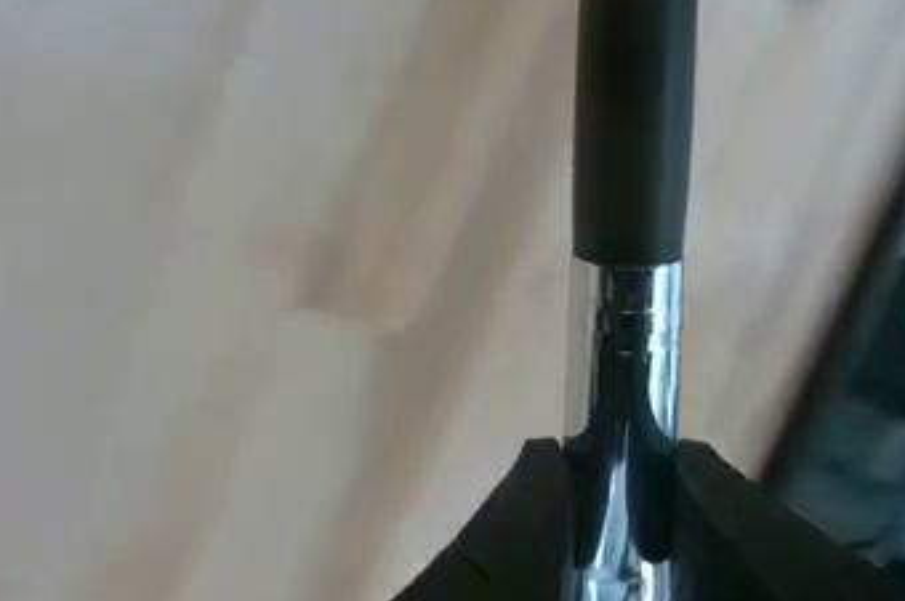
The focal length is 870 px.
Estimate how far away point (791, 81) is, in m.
0.392
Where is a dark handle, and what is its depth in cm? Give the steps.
Position in the image: (648, 182)
Edge pixels: (578, 50), (692, 54)
Size in the image = √((692 − 578)² + (54 − 50)²) = 114 px
Actual size ≈ 1.2 cm
Distance = focal length × actual size / size in the image = 870 × 1.2 / 114 = 9.2 cm
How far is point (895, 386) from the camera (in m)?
2.721
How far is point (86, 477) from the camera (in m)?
0.204
